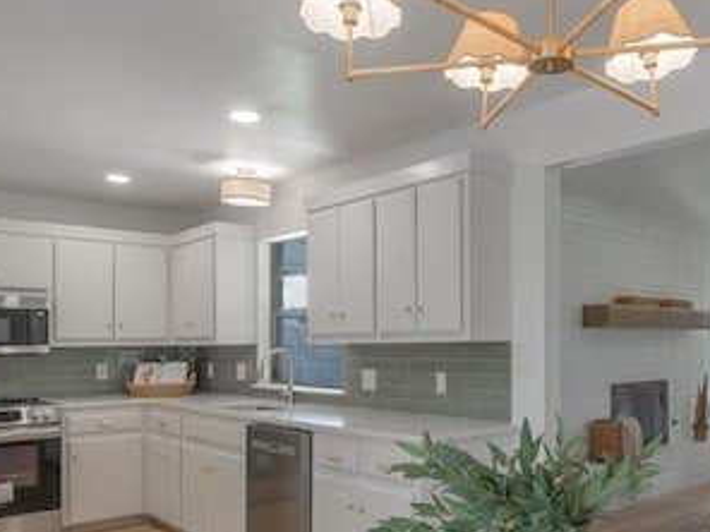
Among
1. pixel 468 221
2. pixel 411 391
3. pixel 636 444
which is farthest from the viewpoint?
pixel 636 444

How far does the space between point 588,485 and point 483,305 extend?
6.95 ft

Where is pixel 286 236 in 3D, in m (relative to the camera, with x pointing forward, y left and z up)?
(5.14, 0.47, 0.20)

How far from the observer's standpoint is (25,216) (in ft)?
18.2

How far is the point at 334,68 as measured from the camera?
3054 millimetres

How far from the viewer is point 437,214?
11.3ft

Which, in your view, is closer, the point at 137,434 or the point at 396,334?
the point at 396,334

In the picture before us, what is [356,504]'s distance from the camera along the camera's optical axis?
3242mm

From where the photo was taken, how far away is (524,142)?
11.4 feet

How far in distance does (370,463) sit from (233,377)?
2.62 m

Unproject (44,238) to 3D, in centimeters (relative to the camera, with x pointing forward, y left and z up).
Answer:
(521, 219, 18)

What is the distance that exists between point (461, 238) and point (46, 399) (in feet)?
12.0

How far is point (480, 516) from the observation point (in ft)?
3.94

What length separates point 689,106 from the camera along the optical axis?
2.70 metres

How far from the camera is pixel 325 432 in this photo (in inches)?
136

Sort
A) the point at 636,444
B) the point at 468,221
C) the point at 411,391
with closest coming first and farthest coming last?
the point at 468,221
the point at 411,391
the point at 636,444

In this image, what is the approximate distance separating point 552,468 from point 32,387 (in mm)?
5004

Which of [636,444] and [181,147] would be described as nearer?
[181,147]

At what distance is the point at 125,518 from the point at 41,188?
2.49 metres

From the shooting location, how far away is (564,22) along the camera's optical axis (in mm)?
2530

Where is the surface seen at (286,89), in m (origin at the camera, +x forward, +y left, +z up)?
(3.30, 0.30, 0.81)

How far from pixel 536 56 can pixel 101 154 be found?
138 inches

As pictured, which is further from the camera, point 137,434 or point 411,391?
point 137,434
